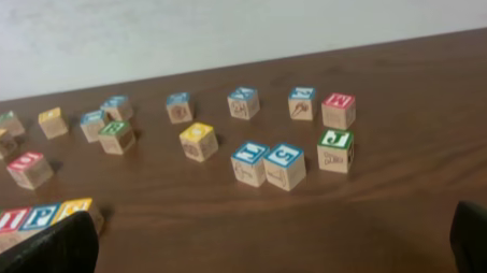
[request] Which side edge, left or right, could the green block @ [335, 139] reach only after the longer sideways trip?
[reply] Left.
[request] Does the red-lettered wooden cube @ [29, 169] appear somewhere other than left of the photo's centre?
[reply] No.
[request] Which vertical edge of the frame is the closest one to the red-lettered wooden cube @ [29, 169], left or right?
[reply] Left.
[request] If the green block @ [335, 139] is tapped gently on its right side as the camera sees it, so it shifts a bit, are the yellow-topped cube @ [199, 140] and the green block @ [335, 139] further apart or closer together afterwards?
[reply] Closer together.
